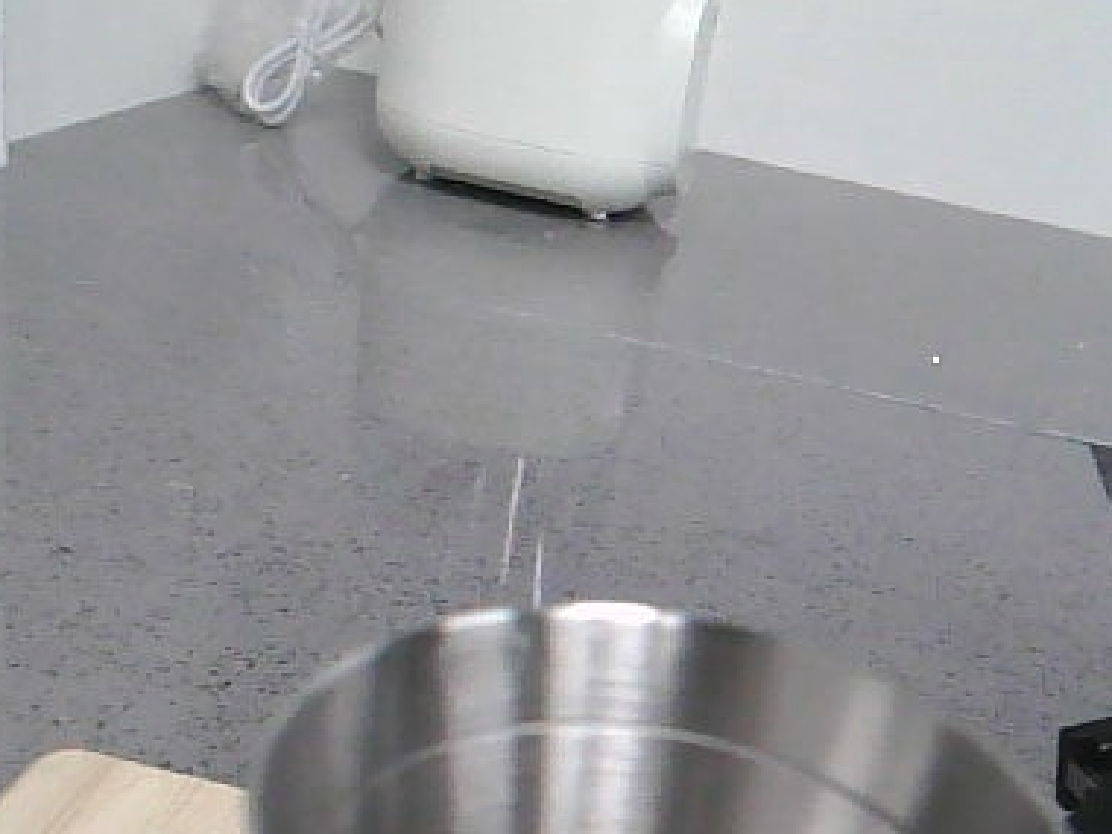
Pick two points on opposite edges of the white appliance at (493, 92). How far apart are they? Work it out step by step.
Real size ~ 20.1 cm
Edges: (378, 92), (700, 92)
Size in pixels = 700 - 378 = 322 px
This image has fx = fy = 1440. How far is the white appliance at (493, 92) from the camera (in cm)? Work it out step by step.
Depth = focal length * real size / size in pixels = 1440 * 20.1 / 322 = 89.9 cm
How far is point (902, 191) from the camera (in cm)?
120.1
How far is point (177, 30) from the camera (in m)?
0.99
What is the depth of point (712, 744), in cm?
13.2
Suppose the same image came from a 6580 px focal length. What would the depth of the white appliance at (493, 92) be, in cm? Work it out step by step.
Depth = focal length * real size / size in pixels = 6580 * 20.1 / 322 = 410.7 cm
